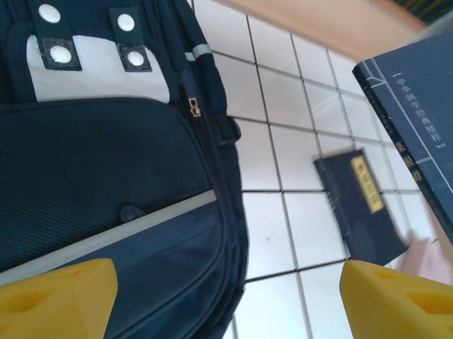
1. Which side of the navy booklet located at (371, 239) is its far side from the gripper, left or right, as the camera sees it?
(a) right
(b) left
(a) right
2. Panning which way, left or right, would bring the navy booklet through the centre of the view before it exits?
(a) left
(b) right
(b) right
